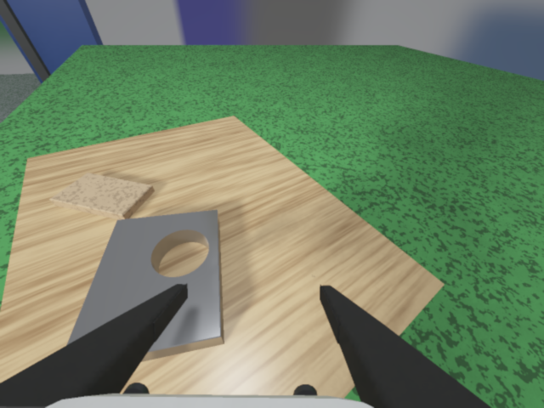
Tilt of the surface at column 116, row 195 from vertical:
90 deg
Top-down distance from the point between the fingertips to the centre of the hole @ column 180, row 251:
0.065 metres
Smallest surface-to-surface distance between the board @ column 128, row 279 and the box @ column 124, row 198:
0.013 metres
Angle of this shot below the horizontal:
45 deg
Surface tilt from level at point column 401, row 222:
0 deg
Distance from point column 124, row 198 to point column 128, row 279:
0.093 metres
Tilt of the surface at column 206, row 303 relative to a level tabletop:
0 deg
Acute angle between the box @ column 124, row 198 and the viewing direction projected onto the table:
81 deg
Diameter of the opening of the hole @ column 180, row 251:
0.039 metres
